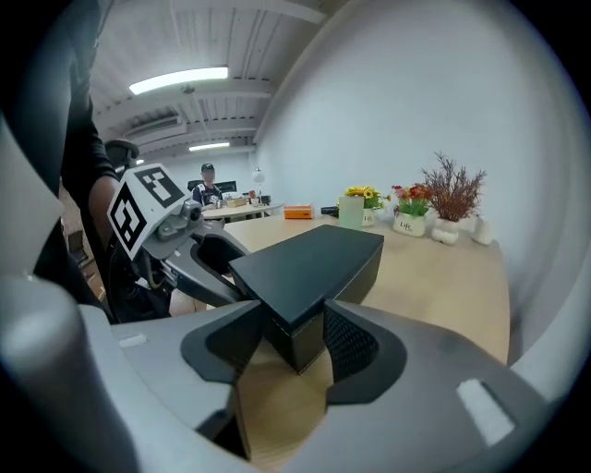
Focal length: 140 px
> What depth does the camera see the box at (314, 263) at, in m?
roughly 0.154 m
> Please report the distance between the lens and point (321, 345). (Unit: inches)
roughly 5.0 in
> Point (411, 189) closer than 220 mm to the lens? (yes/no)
no
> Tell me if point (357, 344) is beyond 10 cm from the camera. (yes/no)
no
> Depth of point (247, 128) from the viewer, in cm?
roughly 308.2 cm
